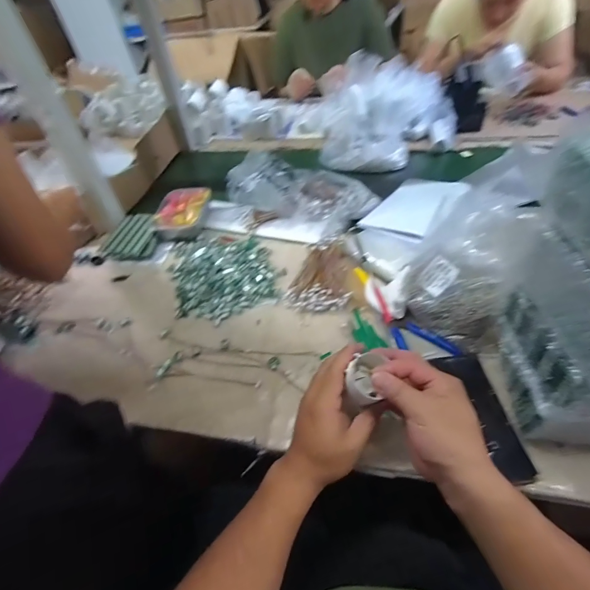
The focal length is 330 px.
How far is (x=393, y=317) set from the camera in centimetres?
53.3

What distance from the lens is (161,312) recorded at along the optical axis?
60.0cm

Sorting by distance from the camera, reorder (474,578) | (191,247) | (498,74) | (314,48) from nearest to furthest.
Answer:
1. (474,578)
2. (191,247)
3. (498,74)
4. (314,48)

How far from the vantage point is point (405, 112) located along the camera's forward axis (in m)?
0.899

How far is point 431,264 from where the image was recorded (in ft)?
1.607

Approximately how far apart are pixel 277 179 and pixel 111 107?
830 mm

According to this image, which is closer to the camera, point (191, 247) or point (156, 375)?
point (156, 375)

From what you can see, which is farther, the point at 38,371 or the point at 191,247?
the point at 191,247

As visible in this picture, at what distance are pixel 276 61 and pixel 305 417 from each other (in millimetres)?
1428

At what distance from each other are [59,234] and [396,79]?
0.883 m

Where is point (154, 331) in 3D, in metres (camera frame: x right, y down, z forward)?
(-0.240, 0.062, 0.570)

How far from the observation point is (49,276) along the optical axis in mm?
421

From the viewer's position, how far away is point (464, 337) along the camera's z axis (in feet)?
1.578

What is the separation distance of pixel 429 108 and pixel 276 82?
2.389 ft

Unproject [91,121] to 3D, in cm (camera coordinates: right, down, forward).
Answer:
(-68.9, -58.6, 113.5)

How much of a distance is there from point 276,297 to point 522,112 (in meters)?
0.995

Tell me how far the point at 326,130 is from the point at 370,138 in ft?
0.568

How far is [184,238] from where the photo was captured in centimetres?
72.9

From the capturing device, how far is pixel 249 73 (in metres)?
1.365

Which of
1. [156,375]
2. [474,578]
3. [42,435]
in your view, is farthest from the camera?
[156,375]

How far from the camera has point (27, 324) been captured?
0.593 metres

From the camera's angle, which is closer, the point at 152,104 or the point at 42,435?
the point at 42,435

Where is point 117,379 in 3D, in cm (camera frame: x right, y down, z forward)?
(-26.4, 12.5, 49.6)
